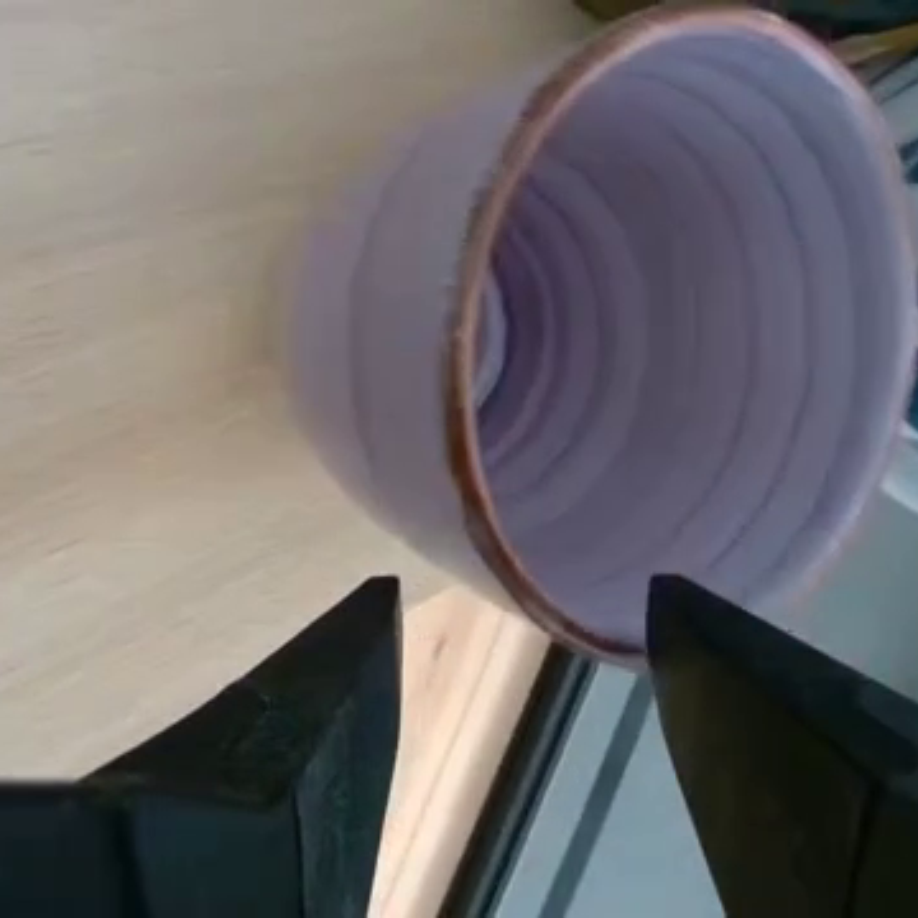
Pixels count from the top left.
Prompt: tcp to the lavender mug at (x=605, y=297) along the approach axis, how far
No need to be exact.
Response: Close to 3 inches.

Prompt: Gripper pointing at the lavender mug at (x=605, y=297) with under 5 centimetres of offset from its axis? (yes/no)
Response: Yes

